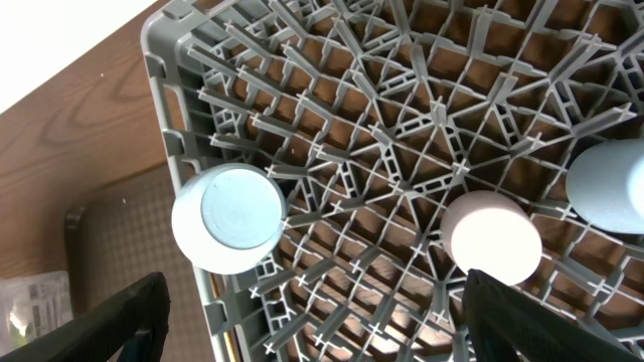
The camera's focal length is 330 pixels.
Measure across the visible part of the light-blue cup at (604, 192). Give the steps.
Real size ≈ 6.9 cm
Endpoints: (604, 142), (604, 229)
Apparent size = 229 - 142 = 87 px
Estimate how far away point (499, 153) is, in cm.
31.4
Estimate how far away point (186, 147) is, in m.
0.370
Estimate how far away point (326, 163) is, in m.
0.372
